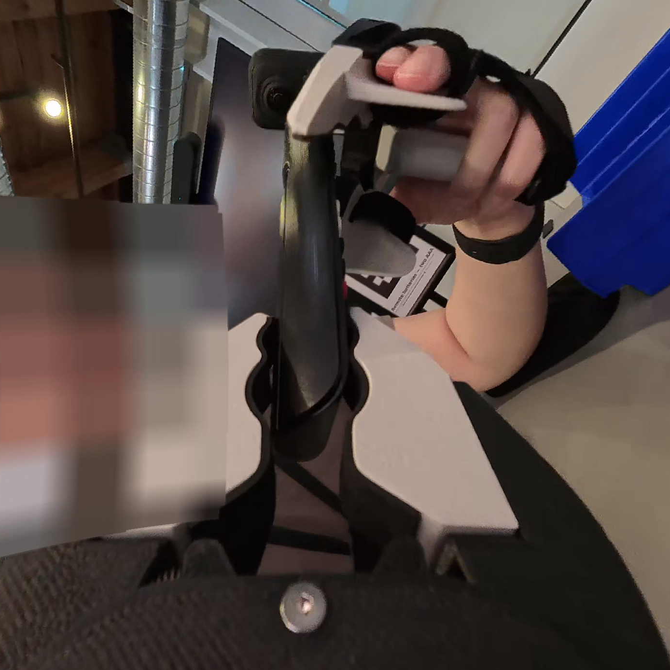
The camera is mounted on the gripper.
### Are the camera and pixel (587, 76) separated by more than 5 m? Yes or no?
No.

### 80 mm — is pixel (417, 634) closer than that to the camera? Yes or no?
Yes.

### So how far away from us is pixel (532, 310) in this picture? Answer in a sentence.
The camera is separated from pixel (532, 310) by 33.9 cm.

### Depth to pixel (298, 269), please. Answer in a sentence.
Looking through the camera, pixel (298, 269) is about 12.2 cm away.

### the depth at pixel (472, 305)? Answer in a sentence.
From the viewpoint of this photo, pixel (472, 305) is 35.0 cm away.

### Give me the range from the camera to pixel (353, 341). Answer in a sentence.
The range from the camera to pixel (353, 341) is 11.2 cm.

